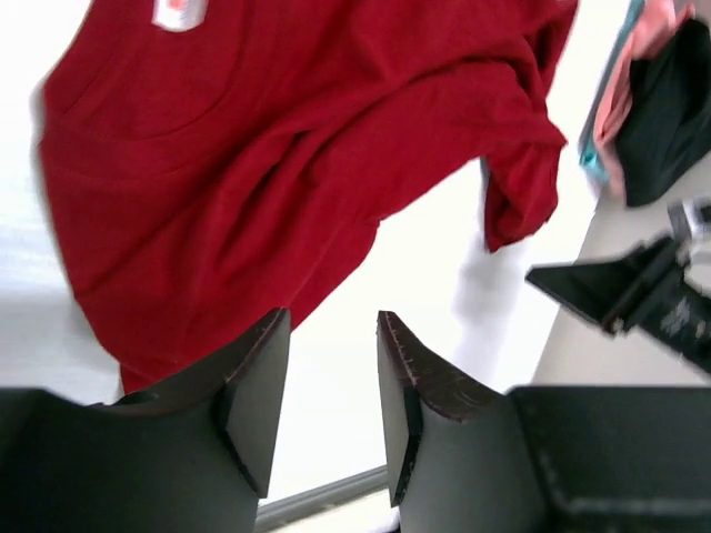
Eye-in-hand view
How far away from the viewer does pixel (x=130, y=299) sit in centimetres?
23.2 cm
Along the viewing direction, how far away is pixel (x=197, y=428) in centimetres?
6.2 cm
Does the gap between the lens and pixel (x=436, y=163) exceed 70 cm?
no
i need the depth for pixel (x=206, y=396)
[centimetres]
7.5 cm
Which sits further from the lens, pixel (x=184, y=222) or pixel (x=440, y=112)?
pixel (x=440, y=112)
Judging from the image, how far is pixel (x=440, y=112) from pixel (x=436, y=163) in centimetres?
4.1 cm
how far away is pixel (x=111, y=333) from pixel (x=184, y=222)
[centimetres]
7.1 cm
